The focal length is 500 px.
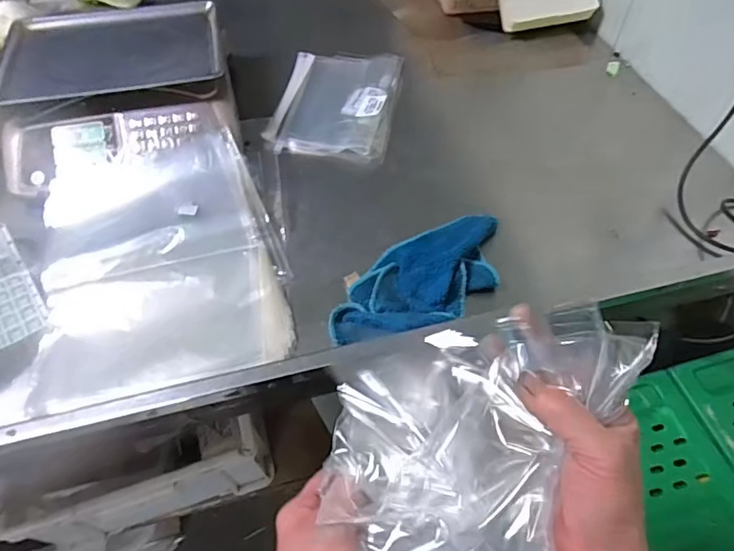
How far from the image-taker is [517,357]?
303 millimetres

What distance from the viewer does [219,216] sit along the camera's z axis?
69.1 cm

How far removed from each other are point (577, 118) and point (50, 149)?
2.697 feet

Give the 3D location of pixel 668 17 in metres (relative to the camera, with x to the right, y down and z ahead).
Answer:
(0.503, -0.429, 0.840)

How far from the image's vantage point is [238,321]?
1.989ft

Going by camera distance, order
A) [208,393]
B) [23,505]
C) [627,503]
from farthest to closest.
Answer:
1. [23,505]
2. [208,393]
3. [627,503]

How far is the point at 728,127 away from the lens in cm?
75.2

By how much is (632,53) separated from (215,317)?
0.870 meters

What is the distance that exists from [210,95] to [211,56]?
66mm

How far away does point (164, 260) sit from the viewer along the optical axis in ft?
2.168

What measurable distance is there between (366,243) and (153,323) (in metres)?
0.303

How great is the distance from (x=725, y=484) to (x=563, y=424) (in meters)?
0.530

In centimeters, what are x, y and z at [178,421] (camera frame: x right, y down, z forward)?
(-21.2, 16.5, 56.9)

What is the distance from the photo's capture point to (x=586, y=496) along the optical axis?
26.5 cm

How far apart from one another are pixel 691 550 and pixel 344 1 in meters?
1.133

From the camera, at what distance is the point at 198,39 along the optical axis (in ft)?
2.659

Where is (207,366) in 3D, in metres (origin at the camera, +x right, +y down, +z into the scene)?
(-0.179, 0.102, 0.568)

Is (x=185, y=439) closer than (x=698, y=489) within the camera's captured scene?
No

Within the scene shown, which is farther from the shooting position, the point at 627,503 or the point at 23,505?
the point at 23,505

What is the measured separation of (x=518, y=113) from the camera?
0.879 metres

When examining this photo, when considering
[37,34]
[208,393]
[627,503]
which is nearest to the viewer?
[627,503]

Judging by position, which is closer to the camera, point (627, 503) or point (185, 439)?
point (627, 503)

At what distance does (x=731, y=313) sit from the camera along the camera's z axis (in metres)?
0.791
